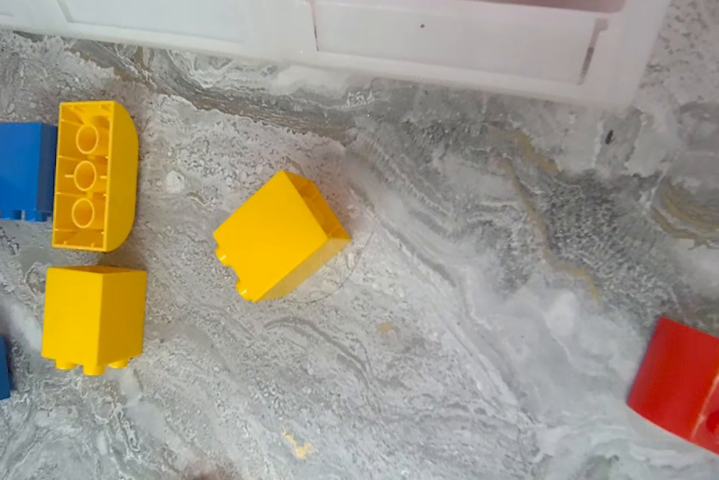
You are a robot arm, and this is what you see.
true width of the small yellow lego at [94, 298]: 4.4 centimetres
